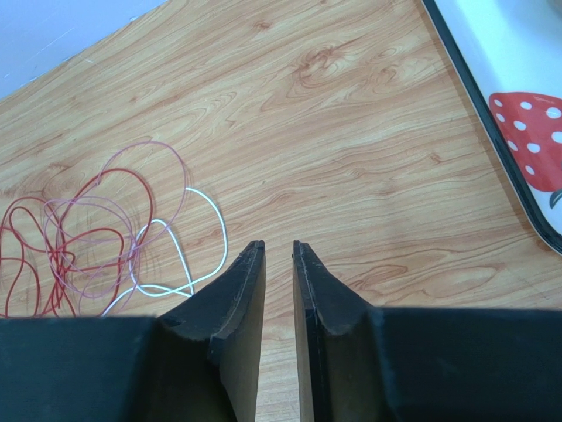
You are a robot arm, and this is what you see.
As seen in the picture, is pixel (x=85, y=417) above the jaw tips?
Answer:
No.
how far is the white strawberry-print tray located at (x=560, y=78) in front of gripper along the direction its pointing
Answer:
About 13.1 cm along the axis.
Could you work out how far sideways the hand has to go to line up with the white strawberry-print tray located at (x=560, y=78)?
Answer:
17.7 cm right, more or less.
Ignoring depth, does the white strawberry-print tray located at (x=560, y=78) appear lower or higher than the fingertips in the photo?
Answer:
The white strawberry-print tray located at (x=560, y=78) is higher in the photo.
